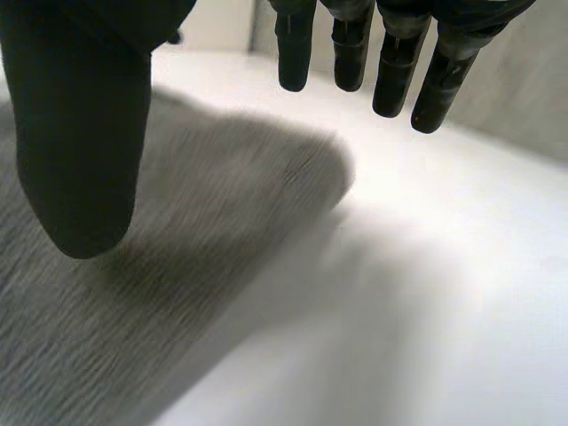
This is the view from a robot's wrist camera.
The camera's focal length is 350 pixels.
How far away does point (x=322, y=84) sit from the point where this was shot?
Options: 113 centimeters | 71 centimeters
71 centimeters

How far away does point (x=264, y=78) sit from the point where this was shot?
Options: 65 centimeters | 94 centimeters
65 centimeters

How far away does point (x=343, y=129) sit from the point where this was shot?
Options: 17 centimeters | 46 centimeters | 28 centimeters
46 centimeters

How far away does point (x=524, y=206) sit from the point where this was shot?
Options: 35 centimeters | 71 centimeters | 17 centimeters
35 centimeters

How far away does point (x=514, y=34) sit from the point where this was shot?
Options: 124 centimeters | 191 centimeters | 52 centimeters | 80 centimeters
52 centimeters

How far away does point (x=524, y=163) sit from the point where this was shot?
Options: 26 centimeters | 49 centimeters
49 centimeters

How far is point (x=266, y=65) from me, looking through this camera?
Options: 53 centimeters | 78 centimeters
78 centimeters

